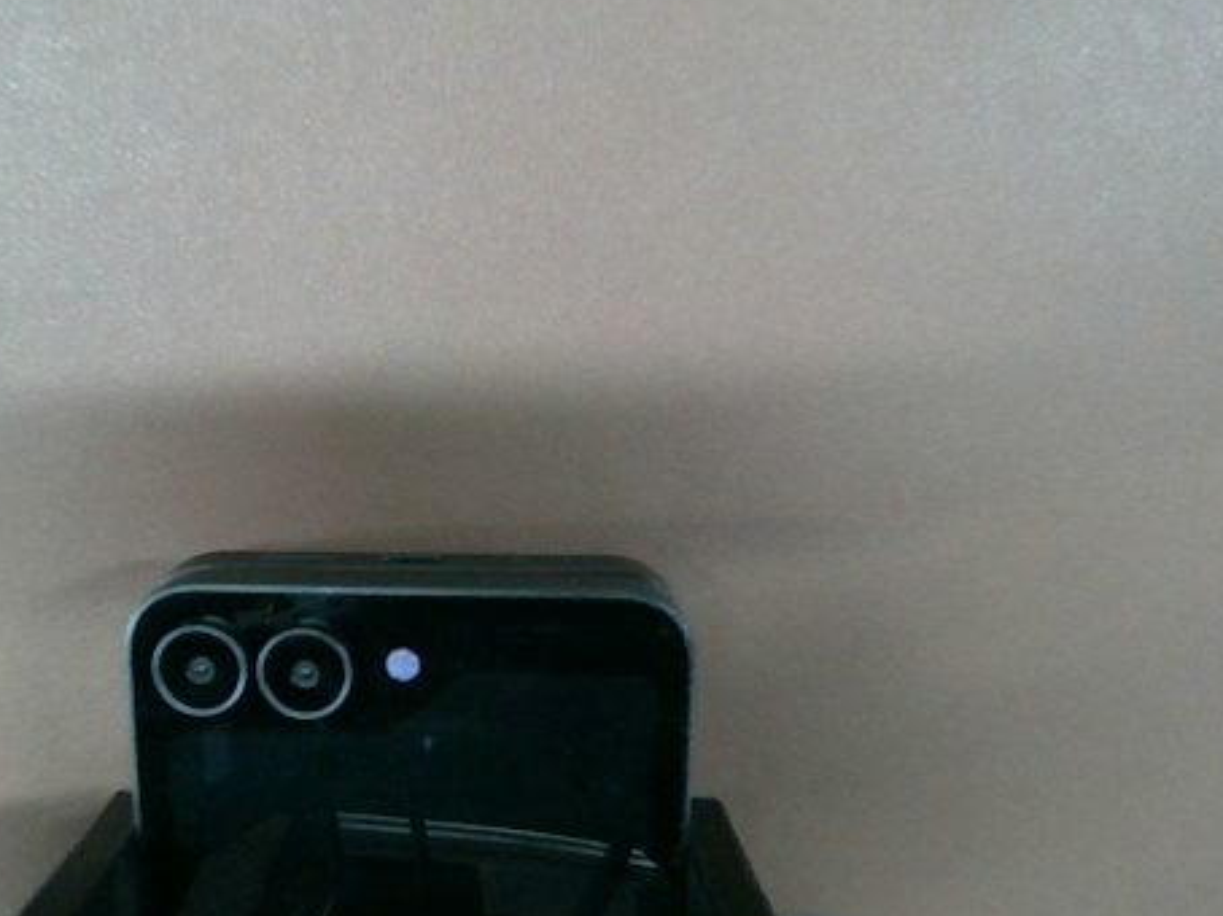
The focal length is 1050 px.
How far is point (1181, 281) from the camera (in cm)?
16.9
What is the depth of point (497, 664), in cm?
13.0
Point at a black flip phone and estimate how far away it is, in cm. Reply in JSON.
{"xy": [416, 761], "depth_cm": 13.1}
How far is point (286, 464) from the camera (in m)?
0.157
